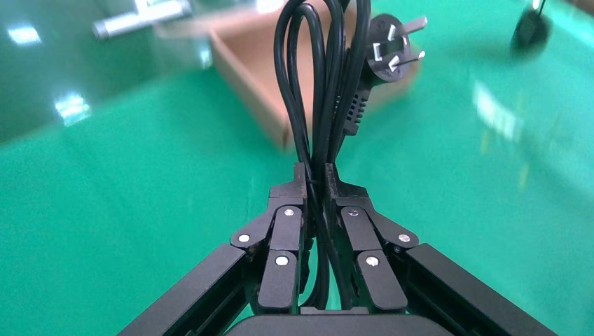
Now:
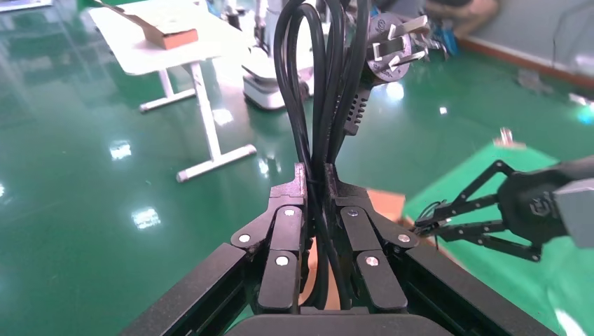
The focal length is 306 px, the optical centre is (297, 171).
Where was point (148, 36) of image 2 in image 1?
out of view
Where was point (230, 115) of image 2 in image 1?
out of view
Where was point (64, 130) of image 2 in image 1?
out of view
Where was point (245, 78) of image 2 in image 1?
out of view
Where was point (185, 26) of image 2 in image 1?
out of view
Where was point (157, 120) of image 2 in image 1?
out of view
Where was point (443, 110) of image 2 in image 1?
out of view
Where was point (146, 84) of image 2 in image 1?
out of view
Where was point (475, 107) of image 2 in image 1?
out of view
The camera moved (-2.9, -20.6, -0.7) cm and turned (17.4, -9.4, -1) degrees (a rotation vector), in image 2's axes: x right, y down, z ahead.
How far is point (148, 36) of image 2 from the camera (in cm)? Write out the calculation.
In image 1: out of view, so can't triangulate
Depth by eye ≈ 140.4 cm
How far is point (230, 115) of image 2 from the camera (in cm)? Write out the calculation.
In image 1: out of view, so can't triangulate
Depth by eye ≈ 227.2 cm
